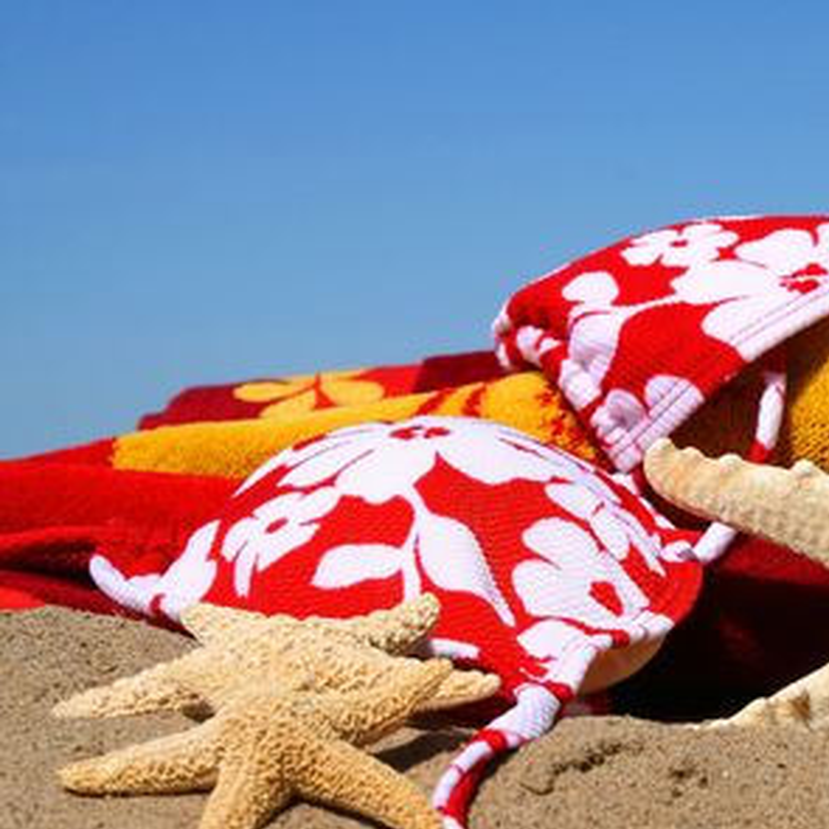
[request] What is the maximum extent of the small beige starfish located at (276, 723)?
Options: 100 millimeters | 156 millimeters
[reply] 100 millimeters
